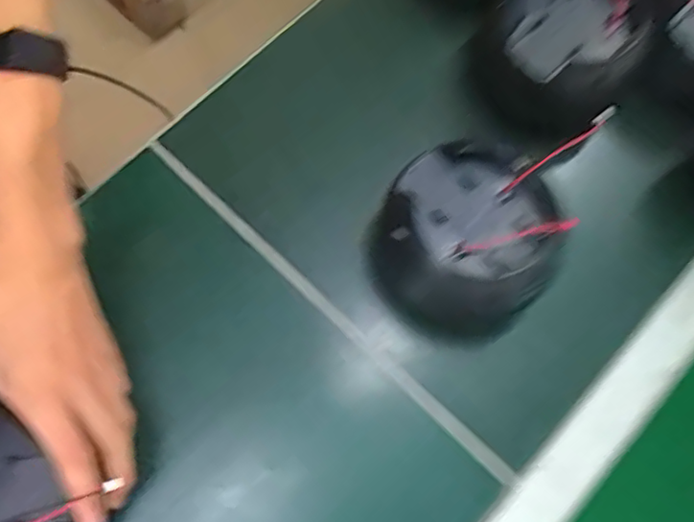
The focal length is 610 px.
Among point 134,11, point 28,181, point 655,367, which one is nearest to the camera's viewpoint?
point 28,181

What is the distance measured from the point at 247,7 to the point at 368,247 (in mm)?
1202

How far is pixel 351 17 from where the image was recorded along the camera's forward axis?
0.569 metres

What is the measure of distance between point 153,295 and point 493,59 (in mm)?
356

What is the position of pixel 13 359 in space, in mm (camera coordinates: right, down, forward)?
(-194, 57, 353)

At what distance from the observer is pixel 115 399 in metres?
0.399

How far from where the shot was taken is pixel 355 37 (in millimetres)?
567

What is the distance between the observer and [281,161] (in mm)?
536

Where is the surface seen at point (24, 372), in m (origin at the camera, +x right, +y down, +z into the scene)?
(-0.189, 0.065, 0.355)

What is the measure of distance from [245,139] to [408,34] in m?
0.177

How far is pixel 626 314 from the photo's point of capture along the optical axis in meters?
0.477

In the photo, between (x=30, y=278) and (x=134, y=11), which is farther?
(x=134, y=11)

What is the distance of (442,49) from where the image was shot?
535mm

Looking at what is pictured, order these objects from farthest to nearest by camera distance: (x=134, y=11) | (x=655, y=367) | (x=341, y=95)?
1. (x=134, y=11)
2. (x=341, y=95)
3. (x=655, y=367)

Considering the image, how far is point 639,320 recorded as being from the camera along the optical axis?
1.530 ft

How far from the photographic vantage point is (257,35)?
149.5 cm

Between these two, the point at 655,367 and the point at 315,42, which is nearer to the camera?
the point at 655,367

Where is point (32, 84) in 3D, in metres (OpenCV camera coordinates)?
(-0.178, -0.099, 0.344)

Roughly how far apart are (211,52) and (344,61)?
0.998m

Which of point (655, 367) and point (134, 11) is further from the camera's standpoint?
point (134, 11)

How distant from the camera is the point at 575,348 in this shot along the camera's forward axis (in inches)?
19.39

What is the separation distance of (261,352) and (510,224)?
24.4 centimetres

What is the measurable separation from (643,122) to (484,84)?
5.83 inches
